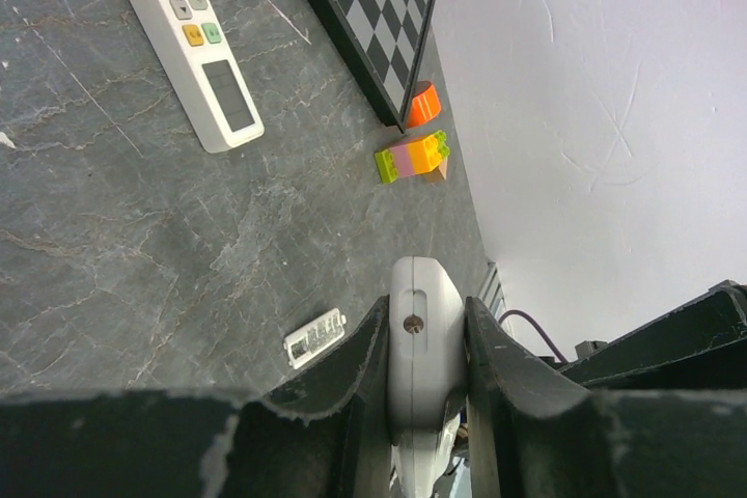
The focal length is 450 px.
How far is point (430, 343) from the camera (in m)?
0.112
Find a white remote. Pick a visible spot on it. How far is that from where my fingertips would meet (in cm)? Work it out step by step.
Where the fingertips would meet: pixel (430, 306), depth: about 14.9 cm
White remote: pixel (181, 23), depth: about 22.8 cm
Forward = object depth - fingertip depth = 22.8 - 14.9 = 7.9 cm
Right of the fingertips: about -12.9 cm
Down from the fingertips: about -13.5 cm
Straight-line distance = sqrt(forward^2 + right^2 + down^2) = sqrt(7.9^2 + (-12.9)^2 + (-13.5)^2) = 20.3 cm
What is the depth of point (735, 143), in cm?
63.8
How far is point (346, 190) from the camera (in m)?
0.390
